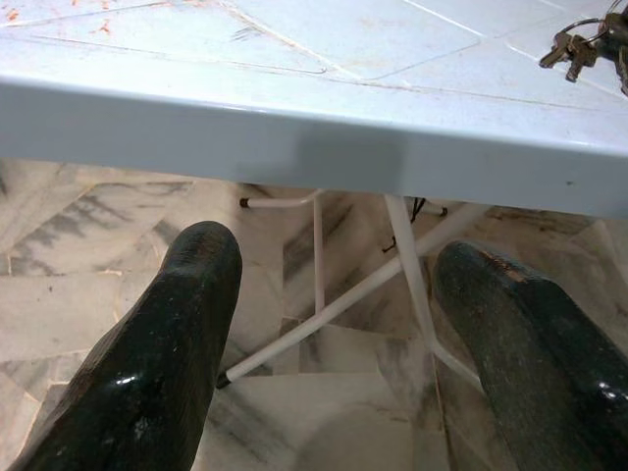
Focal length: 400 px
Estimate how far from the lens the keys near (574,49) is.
9.1 inches
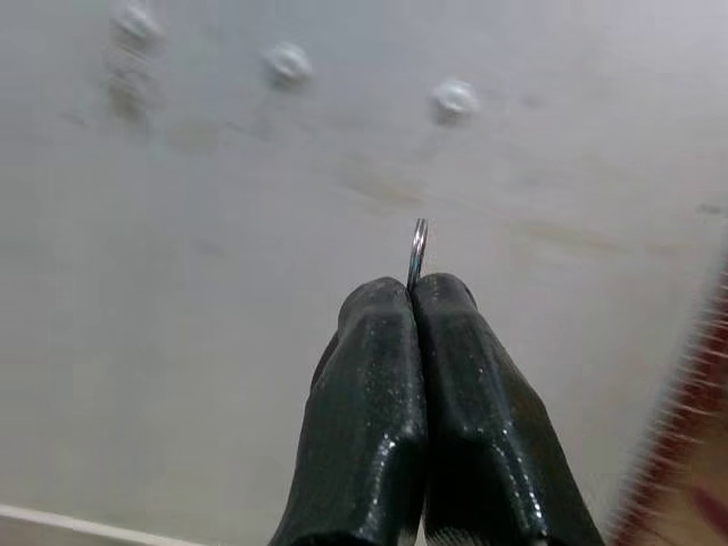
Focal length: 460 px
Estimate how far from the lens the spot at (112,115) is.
25.0 inches
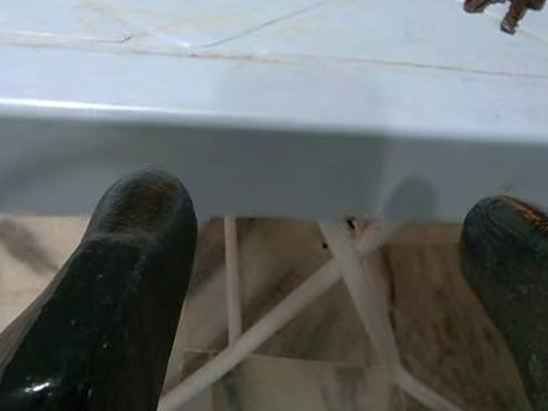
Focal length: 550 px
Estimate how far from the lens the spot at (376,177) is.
6.4 inches
